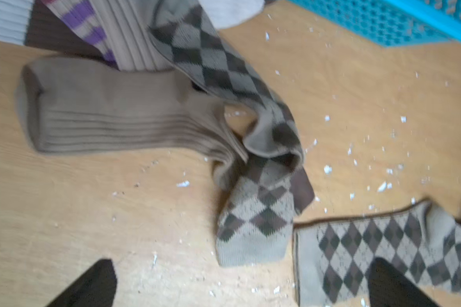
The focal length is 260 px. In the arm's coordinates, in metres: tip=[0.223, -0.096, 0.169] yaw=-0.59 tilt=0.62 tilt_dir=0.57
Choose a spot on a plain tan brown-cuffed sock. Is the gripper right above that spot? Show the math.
Plain tan brown-cuffed sock: pixel (86, 107)
Spot straight below the gripper: (184, 192)
Error right in the image ≈ -0.088 m
Error up in the image ≈ 0.074 m
Image right, in the arm's axes = (cos(yaw), sin(yaw)) = (cos(-0.59), sin(-0.59)) = (0.831, -0.556)
Image up, in the arm's axes = (-sin(yaw), cos(yaw)) = (0.556, 0.831)
Move = error right × image right + error up × image up = -0.088 × (0.831, -0.556) + 0.074 × (0.556, 0.831) = (-0.032, 0.110) m
Target = tip + move = (0.223, -0.096) + (-0.032, 0.110) = (0.191, 0.014) m
Distance to move = √((-0.032)² + 0.110²) = 0.115 m
Lined up (within 0.02 m)? 0.115 ≥ 0.02, so no
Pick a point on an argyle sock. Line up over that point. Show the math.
Argyle sock: pixel (456, 260)
Spot straight below the gripper: (184, 192)
Error right in the image ≈ 0.330 m
Error up in the image ≈ -0.090 m
Image right, in the arm's axes = (cos(yaw), sin(yaw)) = (cos(-0.59), sin(-0.59)) = (0.831, -0.556)
Image up, in the arm's axes = (-sin(yaw), cos(yaw)) = (0.556, 0.831)
Move = error right × image right + error up × image up = 0.330 × (0.831, -0.556) + (-0.090) × (0.556, 0.831) = (0.224, -0.258) m
Target = tip + move = (0.223, -0.096) + (0.224, -0.258) = (0.447, -0.354) m
Distance to move = √(0.224² + (-0.258)²) = 0.342 m
Lined up before moving (within 0.02 m)? 0.342 ≥ 0.02, so no
